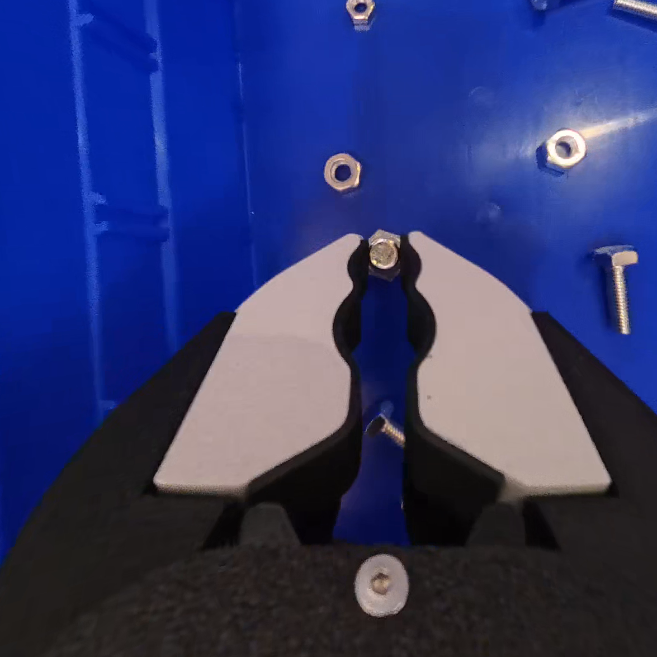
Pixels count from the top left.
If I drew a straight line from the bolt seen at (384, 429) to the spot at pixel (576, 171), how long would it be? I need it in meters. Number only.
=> 0.118
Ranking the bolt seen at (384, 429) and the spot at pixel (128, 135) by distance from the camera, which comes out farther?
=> bolt seen at (384, 429)
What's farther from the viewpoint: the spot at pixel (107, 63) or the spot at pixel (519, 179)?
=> spot at pixel (519, 179)
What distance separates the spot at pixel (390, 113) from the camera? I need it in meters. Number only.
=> 0.159
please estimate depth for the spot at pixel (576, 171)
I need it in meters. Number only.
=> 0.149
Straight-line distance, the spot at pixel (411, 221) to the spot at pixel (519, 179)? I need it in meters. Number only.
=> 0.043
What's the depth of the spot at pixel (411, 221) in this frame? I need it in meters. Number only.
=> 0.164
